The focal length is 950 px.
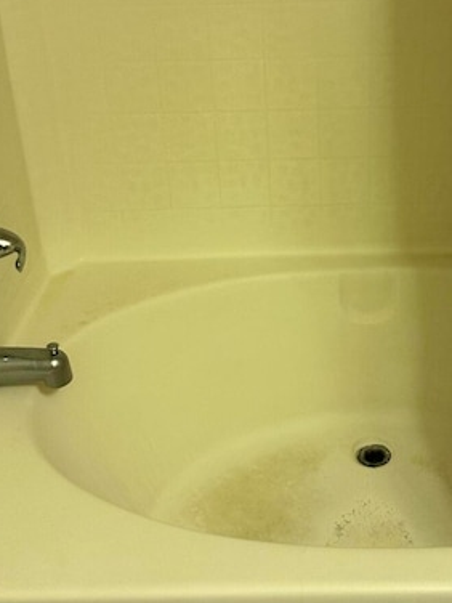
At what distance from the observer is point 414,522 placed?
5.15ft

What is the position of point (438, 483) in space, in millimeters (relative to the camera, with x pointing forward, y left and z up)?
(1641, -371, -316)

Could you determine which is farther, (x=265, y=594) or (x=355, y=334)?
(x=355, y=334)

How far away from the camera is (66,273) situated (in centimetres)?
176

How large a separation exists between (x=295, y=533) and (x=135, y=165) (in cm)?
70

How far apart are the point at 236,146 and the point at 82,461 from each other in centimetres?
62

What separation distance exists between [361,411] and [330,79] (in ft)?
2.05

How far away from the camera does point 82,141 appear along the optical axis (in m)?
1.70

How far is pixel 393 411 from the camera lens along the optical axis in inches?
70.3

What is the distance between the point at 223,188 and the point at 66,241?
31cm

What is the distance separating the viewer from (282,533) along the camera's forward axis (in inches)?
61.9

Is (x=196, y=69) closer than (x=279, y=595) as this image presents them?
No

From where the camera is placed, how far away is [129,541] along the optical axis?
114cm

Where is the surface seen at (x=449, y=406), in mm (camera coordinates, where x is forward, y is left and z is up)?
(1767, -422, -198)

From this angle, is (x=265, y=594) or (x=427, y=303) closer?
(x=265, y=594)

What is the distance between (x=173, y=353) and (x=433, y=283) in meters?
0.49

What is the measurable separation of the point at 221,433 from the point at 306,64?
2.21 feet

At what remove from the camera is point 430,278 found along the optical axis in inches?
67.1

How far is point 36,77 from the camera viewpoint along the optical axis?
1638mm

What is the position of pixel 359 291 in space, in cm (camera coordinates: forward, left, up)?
(172, -25, 2)

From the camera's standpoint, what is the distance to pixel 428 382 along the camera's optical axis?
177 centimetres
